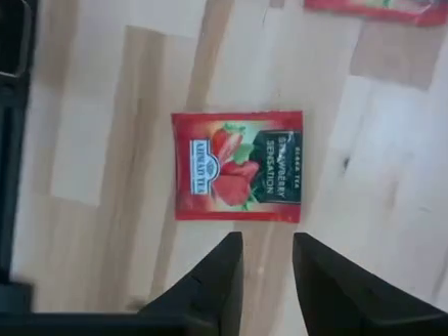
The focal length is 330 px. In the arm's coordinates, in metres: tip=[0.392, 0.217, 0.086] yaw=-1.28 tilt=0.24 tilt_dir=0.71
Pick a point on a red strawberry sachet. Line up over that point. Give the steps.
Red strawberry sachet: pixel (238, 167)
Spot straight below the gripper: (269, 196)
Offset right in the picture ≈ -0.018 m
Offset up in the picture ≈ 0.017 m
Picture right, in the arm's axes = (cos(yaw), sin(yaw)) = (cos(-1.28), sin(-1.28)) = (0.287, -0.958)
Picture up, in the arm's axes = (-sin(yaw), cos(yaw)) = (0.958, 0.287)
Move = offset right * picture right + offset up * picture up = -0.018 * (0.287, -0.958) + 0.017 * (0.958, 0.287) = (0.011, 0.022) m
New position = tip + move = (0.392, 0.217) + (0.011, 0.022) = (0.403, 0.239) m
Distance to move = sqrt(0.011^2 + 0.022^2) = 0.025 m
Lined up already (within 0.02 m)? 0.025 >= 0.02, so no
